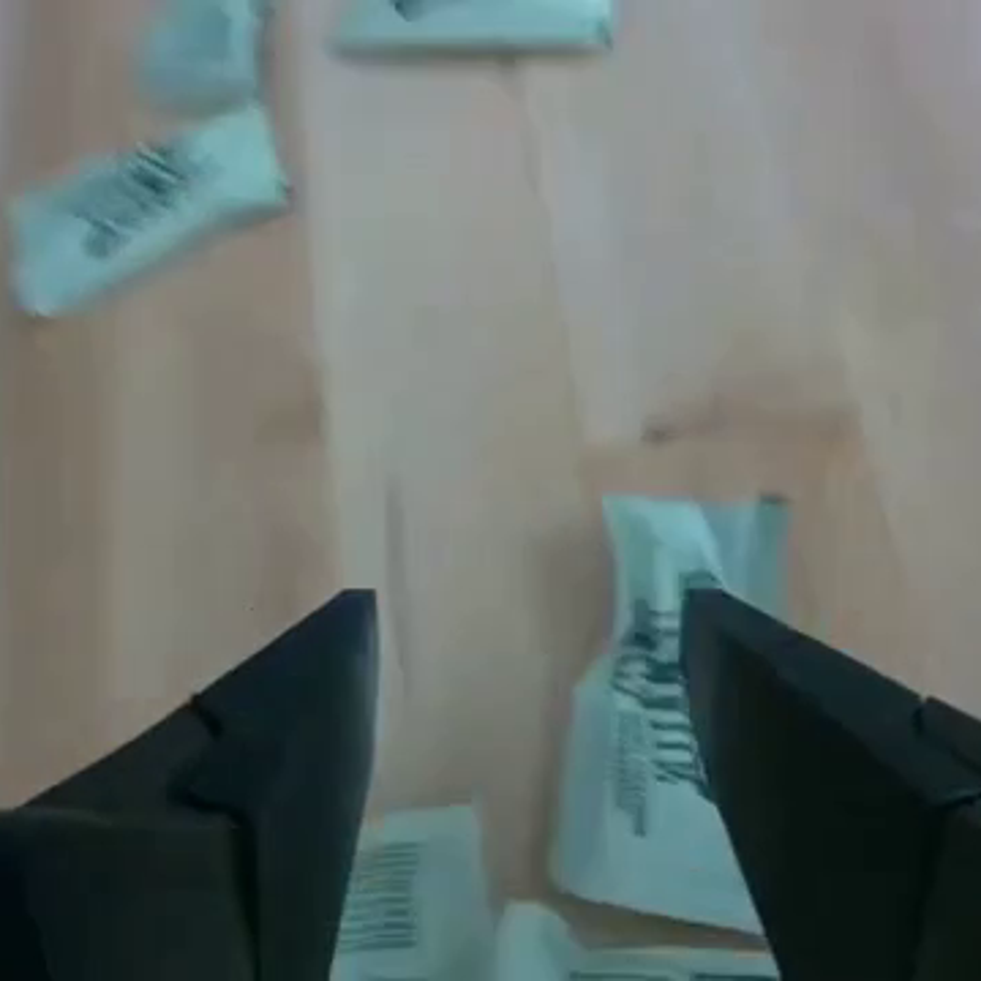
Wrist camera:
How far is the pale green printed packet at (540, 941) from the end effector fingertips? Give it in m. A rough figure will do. It measures 0.05 m.
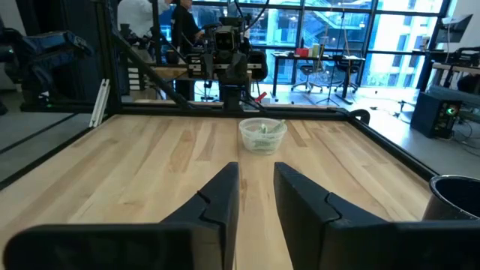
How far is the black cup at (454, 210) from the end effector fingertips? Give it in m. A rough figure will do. It measures 0.25 m.
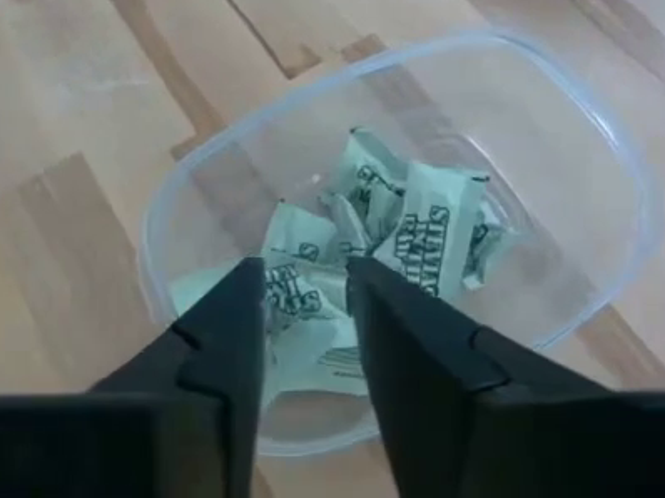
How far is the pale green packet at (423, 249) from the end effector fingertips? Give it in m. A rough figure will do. It measures 0.07 m.
